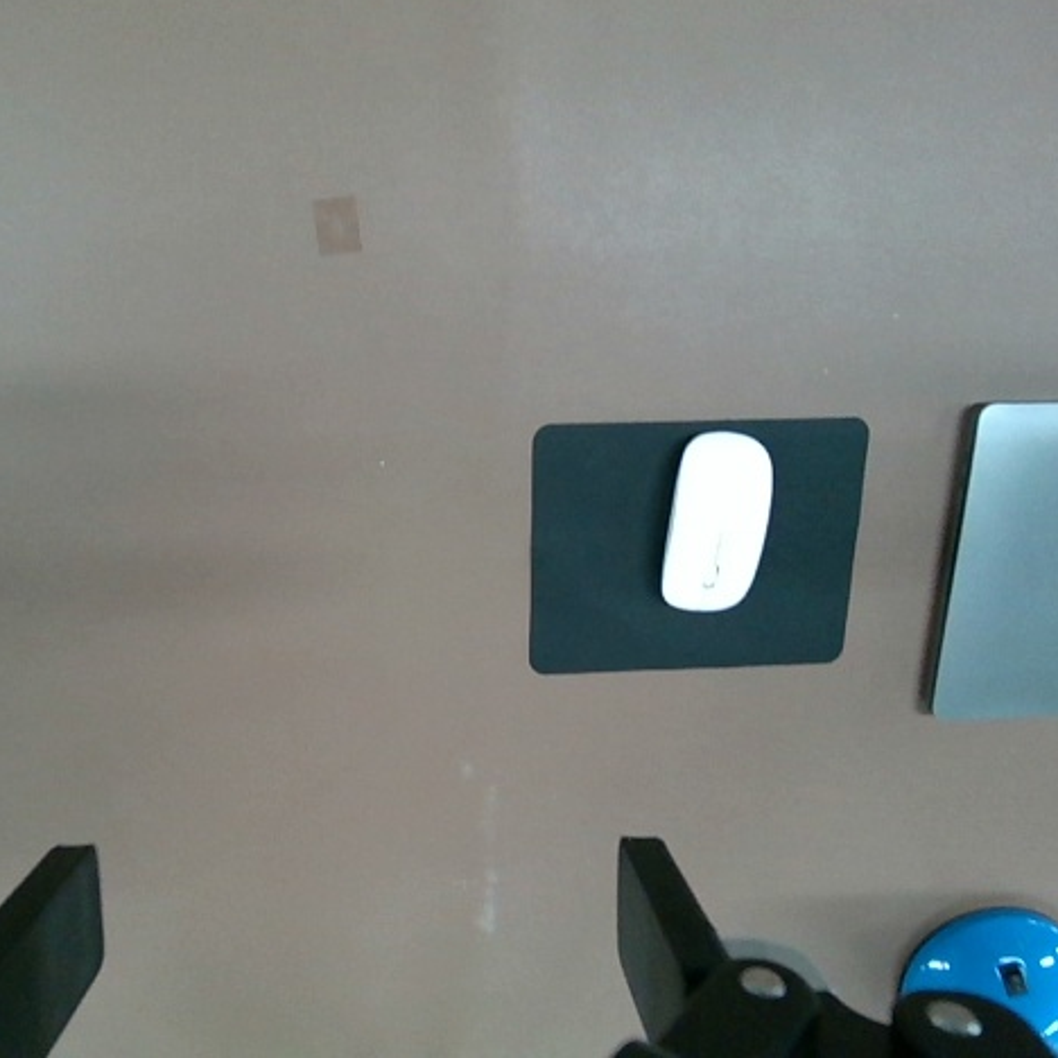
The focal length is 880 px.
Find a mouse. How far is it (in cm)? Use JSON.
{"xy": [715, 521], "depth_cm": 52.6}
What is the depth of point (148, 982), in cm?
61.8
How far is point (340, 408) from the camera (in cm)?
51.4
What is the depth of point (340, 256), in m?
0.49
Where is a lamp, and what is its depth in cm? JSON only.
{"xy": [1000, 982], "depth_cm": 62.1}
